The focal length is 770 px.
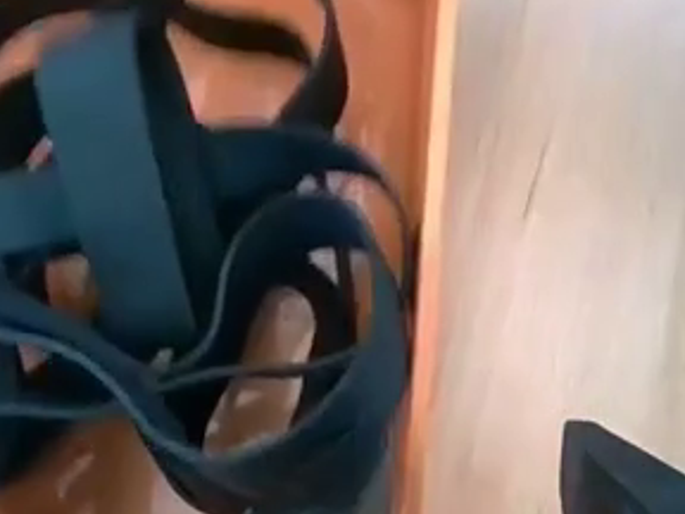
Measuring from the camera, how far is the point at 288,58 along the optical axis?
191 mm

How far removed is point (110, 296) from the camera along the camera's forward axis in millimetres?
144

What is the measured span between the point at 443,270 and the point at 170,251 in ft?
0.21

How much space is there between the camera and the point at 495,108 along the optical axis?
18.8cm

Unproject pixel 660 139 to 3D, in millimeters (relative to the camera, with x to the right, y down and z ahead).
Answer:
(76, -28, 182)

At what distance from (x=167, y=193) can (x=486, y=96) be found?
0.09 m

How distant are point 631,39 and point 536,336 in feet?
0.26

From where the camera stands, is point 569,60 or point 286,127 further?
point 569,60

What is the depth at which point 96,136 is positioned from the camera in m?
0.14

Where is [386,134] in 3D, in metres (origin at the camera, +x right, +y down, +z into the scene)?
(0.011, -0.028, 0.182)

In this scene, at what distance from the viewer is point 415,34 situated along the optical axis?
185 mm

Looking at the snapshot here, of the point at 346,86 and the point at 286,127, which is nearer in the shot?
the point at 286,127

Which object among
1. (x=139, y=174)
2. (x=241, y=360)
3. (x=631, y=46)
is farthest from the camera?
(x=631, y=46)

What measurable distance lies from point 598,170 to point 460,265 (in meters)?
0.04

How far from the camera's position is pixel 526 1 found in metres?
0.20

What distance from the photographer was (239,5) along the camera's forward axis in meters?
0.19

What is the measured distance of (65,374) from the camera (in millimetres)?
148

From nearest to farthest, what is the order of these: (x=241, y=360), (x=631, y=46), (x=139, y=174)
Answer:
(x=139, y=174) → (x=241, y=360) → (x=631, y=46)

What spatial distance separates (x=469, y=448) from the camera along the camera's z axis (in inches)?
6.42

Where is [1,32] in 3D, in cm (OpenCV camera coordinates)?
(-8.0, -5.2, 19.2)

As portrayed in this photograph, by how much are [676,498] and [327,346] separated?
0.09m

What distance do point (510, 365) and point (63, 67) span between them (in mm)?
106
